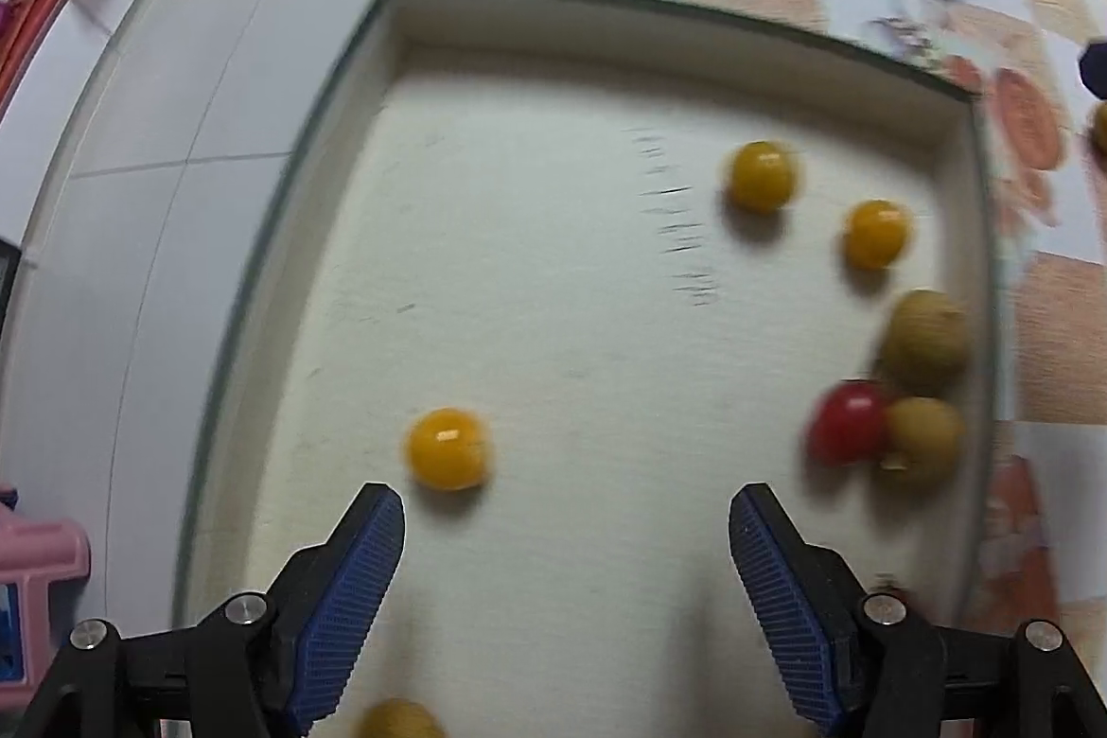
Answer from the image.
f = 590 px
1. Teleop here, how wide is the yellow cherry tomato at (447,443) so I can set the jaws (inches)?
0.8 inches
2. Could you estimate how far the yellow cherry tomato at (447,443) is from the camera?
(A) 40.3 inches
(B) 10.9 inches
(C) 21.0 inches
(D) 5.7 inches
D
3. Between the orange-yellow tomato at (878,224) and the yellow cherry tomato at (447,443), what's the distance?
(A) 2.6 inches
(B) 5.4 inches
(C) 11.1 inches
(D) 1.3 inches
B
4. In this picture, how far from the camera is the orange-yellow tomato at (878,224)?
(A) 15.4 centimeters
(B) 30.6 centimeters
A
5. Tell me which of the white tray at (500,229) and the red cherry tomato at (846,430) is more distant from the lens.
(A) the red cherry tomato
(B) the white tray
B
